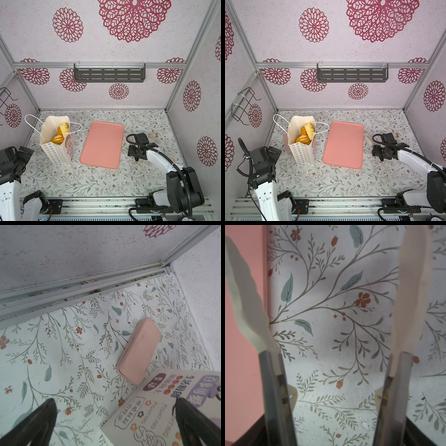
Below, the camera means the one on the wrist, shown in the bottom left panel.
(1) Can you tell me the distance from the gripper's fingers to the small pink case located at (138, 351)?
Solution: 20.9 cm
